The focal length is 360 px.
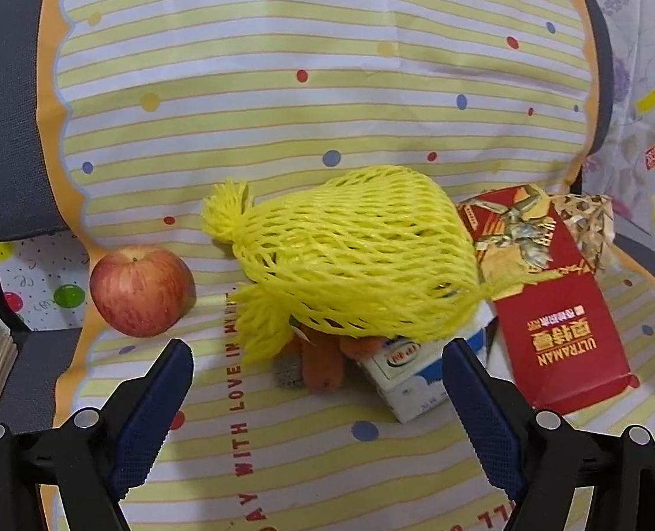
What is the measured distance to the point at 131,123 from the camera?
219 mm

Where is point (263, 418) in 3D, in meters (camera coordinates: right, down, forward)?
(-0.037, 0.090, 0.198)

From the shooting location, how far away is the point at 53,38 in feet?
0.577

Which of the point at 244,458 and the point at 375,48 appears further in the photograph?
the point at 375,48

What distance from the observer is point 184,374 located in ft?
0.341

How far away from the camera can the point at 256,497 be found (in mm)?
157

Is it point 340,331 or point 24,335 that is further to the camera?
point 24,335

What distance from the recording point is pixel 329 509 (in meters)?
0.149

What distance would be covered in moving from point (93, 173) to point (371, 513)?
290 mm

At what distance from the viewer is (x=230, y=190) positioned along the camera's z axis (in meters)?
0.239

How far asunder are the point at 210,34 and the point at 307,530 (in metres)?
0.305

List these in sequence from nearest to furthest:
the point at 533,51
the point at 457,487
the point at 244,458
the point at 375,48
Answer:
the point at 457,487 < the point at 244,458 < the point at 375,48 < the point at 533,51

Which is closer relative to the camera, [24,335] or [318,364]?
[318,364]

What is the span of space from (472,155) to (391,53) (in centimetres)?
13.1

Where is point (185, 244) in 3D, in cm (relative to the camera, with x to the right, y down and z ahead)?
(-11.8, -1.7, 28.4)

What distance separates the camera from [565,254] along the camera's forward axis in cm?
22.8

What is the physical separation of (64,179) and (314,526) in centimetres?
29.1

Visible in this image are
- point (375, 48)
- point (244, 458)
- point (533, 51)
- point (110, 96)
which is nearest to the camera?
point (244, 458)

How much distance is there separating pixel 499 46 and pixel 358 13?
152 millimetres

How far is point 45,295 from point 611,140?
98.2 cm

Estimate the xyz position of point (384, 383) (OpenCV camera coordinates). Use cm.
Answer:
(2.9, 6.1, 17.8)

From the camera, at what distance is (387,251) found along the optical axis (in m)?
0.186

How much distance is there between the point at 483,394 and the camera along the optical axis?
0.278 feet
